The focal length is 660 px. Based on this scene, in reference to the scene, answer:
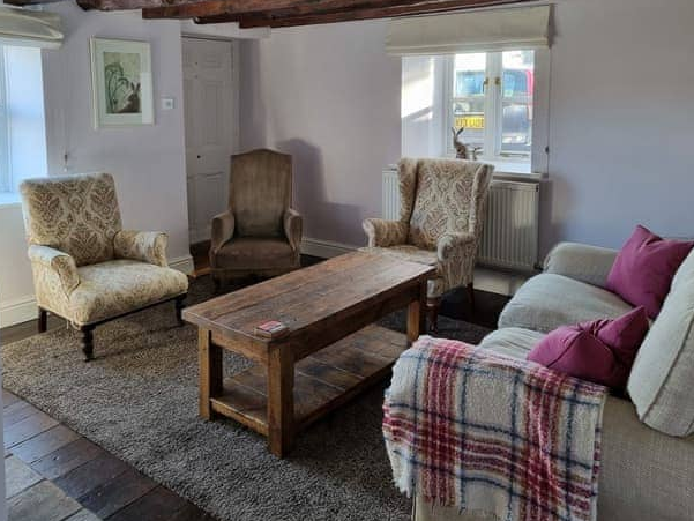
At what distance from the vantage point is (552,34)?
4241 mm

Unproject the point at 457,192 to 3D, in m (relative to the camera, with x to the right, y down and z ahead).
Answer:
(0.76, -0.47, 4.49)

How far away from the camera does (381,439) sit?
280 cm

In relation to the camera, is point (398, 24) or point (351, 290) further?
point (398, 24)

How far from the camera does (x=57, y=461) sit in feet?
8.59

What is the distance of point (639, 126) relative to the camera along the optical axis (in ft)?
13.3

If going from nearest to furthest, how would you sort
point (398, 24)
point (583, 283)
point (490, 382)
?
point (490, 382) < point (583, 283) < point (398, 24)

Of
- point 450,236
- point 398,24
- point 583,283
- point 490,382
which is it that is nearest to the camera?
point 490,382

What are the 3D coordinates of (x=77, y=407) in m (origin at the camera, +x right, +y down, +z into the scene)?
(-1.25, 0.68, 3.06)

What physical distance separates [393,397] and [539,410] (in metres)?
0.44

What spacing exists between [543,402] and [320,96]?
4.24m

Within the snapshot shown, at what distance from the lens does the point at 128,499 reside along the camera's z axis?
7.81 ft

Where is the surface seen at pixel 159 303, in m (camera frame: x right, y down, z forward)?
(-1.10, 0.25, 3.85)

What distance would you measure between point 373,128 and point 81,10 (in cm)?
228

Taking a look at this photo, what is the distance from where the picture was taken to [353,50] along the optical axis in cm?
528

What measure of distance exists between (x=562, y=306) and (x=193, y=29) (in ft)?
12.0

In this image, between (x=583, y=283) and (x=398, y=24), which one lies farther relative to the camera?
(x=398, y=24)

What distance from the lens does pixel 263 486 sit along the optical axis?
246 centimetres

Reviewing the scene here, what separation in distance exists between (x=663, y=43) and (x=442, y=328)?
7.05ft

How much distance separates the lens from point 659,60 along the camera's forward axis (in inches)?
154

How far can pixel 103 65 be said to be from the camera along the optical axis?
4.43m

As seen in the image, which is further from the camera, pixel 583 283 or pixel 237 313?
pixel 583 283

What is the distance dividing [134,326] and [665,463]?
3.21 metres
